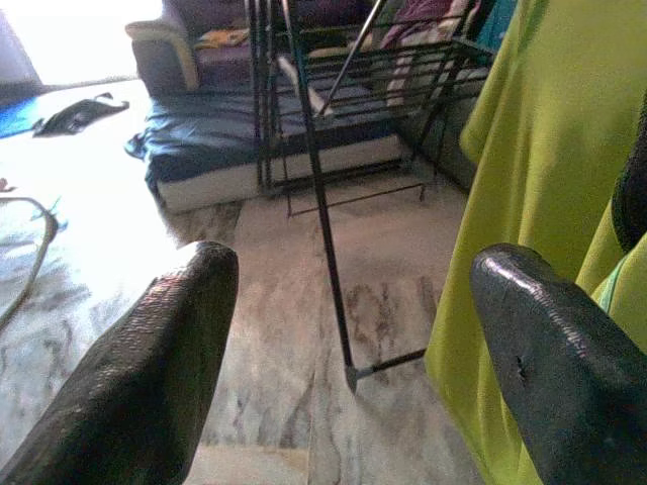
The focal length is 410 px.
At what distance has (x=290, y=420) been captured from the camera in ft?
2.58

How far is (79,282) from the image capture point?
3.471 ft

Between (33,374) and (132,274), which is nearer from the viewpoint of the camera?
(33,374)

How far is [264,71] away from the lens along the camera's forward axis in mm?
905

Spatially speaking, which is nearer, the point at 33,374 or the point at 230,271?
the point at 230,271

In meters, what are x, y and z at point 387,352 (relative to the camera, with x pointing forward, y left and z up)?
(0.891, -0.131, -0.242)

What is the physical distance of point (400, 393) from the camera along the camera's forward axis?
2.694ft

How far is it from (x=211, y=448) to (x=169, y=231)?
2.163 feet

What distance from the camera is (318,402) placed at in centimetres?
81.3

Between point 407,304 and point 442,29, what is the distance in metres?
0.73

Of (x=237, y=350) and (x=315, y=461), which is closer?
(x=315, y=461)

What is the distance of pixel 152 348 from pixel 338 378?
0.84 metres

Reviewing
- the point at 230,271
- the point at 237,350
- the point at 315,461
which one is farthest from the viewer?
the point at 237,350

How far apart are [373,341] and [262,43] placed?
26.85 inches

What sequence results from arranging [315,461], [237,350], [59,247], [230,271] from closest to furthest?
1. [230,271]
2. [315,461]
3. [237,350]
4. [59,247]

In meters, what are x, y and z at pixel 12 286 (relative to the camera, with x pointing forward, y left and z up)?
(1.048, 0.818, -0.117)

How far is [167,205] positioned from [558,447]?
126.6 centimetres

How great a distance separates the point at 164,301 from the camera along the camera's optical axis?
69 millimetres

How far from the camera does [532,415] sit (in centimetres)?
7.3

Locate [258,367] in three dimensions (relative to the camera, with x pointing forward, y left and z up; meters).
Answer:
(0.876, 0.150, -0.271)

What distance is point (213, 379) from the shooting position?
85mm

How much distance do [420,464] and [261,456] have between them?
0.29m

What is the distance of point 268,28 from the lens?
2.655ft
